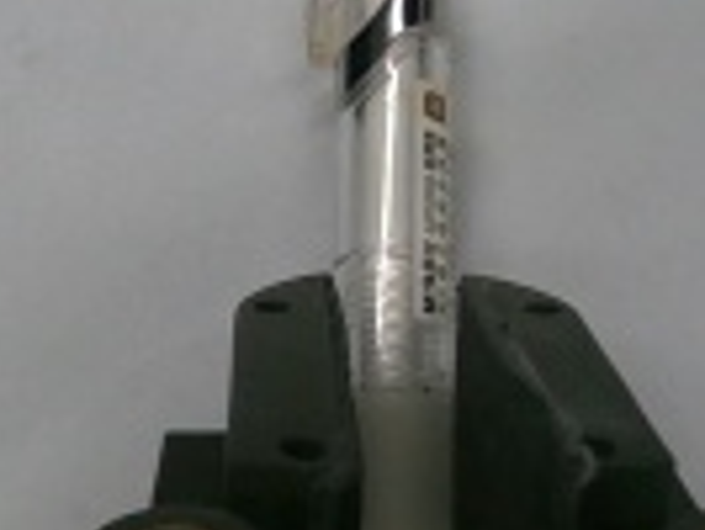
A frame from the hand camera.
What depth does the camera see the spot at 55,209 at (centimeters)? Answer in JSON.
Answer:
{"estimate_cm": 12.9}
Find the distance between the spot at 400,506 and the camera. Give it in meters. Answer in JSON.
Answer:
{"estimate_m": 0.094}
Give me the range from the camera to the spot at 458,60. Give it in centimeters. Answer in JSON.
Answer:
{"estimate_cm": 11.9}
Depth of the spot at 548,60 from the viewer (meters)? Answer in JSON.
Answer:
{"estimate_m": 0.121}
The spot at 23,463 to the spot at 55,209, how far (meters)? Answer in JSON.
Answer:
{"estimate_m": 0.029}
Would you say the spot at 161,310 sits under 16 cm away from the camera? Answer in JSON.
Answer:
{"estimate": true}
